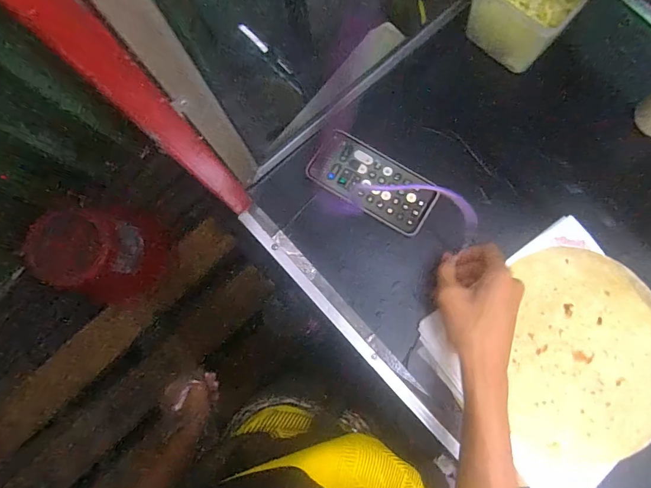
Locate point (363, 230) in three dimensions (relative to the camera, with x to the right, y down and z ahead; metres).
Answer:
(0.052, -0.018, 0.515)

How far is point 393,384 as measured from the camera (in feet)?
1.545

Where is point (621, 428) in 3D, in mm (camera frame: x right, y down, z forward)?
(344, 215, 422)

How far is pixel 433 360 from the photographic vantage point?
46.7 cm

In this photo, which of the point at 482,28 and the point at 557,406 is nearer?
the point at 557,406

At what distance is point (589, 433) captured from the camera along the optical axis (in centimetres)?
42.4

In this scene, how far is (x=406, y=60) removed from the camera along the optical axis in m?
0.545

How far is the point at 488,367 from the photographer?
1.200 feet

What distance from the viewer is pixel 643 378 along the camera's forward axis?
42.9 cm

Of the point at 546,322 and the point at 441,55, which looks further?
the point at 441,55

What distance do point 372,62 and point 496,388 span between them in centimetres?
43.7

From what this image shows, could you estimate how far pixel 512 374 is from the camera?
450 millimetres

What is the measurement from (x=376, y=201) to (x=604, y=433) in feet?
1.272

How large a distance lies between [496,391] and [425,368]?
4.59 inches

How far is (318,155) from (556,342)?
1.258 ft

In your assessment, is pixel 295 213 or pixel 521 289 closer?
pixel 521 289

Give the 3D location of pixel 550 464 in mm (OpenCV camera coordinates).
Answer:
(256, 251, 421)

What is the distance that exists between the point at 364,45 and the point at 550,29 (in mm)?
241

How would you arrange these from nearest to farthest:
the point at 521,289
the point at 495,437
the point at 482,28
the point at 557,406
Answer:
the point at 495,437
the point at 521,289
the point at 557,406
the point at 482,28

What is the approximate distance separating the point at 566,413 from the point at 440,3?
55.3 centimetres

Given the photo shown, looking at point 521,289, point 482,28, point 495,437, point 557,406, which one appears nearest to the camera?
point 495,437

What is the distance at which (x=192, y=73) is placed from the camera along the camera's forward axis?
1.116ft

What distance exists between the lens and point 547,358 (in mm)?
448
